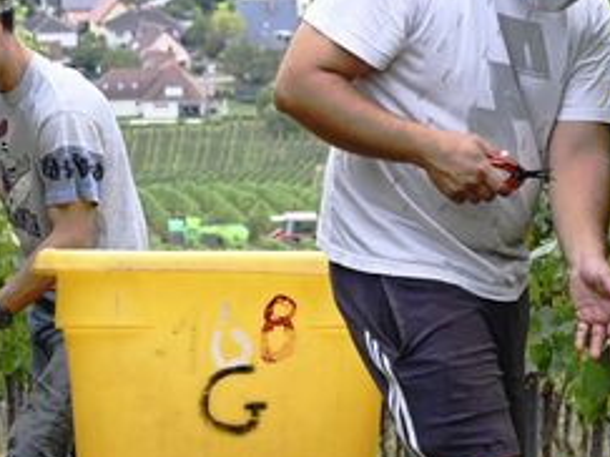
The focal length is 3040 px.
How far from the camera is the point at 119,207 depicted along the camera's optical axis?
6.53 meters

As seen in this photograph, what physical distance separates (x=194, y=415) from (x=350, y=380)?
312mm

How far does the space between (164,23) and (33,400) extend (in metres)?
39.3

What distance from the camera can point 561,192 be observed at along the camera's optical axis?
5.23 metres

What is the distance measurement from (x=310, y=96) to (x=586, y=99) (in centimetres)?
51

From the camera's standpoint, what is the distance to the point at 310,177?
143 feet

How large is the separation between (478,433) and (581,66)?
671 mm

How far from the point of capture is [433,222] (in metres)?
5.23

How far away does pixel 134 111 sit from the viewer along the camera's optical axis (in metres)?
44.8

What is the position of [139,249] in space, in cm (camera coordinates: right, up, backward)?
(-35, -5, -650)

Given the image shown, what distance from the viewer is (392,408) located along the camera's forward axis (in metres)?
5.27

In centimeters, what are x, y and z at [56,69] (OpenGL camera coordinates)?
(-54, 34, -654)

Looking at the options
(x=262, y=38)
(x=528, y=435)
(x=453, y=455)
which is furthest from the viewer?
(x=262, y=38)

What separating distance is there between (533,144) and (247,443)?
1.02m

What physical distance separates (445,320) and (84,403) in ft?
3.59

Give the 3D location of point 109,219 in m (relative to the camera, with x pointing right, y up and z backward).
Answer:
(-0.42, 0.02, -6.51)

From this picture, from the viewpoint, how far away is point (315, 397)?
596 centimetres

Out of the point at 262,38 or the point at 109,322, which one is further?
the point at 262,38

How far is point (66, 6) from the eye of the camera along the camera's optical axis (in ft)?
156

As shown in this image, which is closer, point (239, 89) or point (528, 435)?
point (528, 435)

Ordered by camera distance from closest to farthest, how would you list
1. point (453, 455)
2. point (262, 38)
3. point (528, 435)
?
point (453, 455) → point (528, 435) → point (262, 38)

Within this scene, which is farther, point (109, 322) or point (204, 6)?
point (204, 6)

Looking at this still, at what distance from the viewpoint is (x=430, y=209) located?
5.22 m
